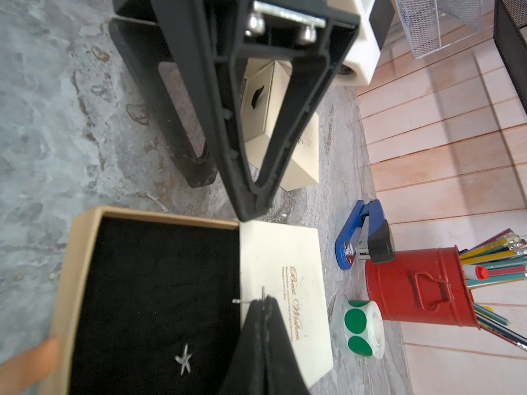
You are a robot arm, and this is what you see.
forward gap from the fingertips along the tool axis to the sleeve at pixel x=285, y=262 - 5.3 cm.
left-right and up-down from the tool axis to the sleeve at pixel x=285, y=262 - Right by 1.1 cm, down by 2.8 cm.
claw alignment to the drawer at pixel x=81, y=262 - Left by 6.5 cm, up by 2.5 cm.
